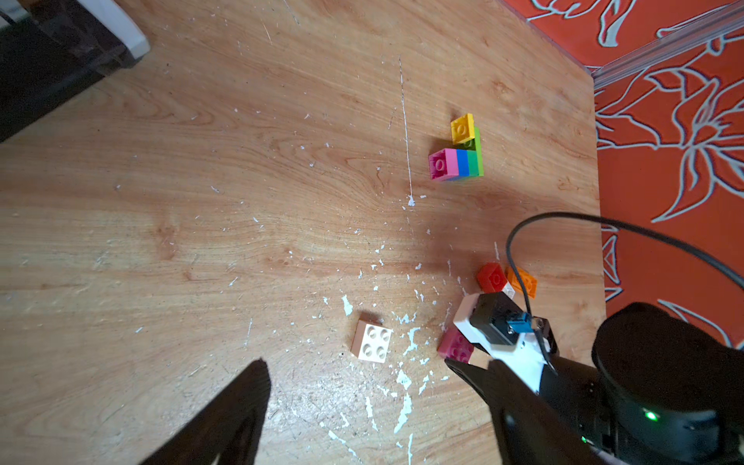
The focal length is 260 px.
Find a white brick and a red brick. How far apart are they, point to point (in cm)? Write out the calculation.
White brick: pixel (372, 341), depth ≈ 28.6 cm
Red brick: pixel (491, 278), depth ≈ 39.0 cm
Offset in the image plane ≈ 18.3 cm
Depth offset = 39.0 - 28.6 = 10.4 cm
Total distance = sqrt(offset in the image plane^2 + depth offset^2) = sqrt(18.3^2 + 10.4^2) = 21.0 cm
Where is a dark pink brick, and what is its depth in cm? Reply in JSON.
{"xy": [457, 347], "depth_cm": 32.9}
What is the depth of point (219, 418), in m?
0.069
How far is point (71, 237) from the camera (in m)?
0.168
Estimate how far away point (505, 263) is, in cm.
47.6
